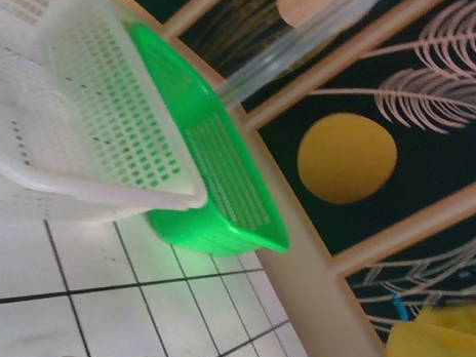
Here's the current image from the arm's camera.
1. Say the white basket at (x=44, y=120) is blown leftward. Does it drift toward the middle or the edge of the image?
the edge
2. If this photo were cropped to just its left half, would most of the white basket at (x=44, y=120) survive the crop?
yes
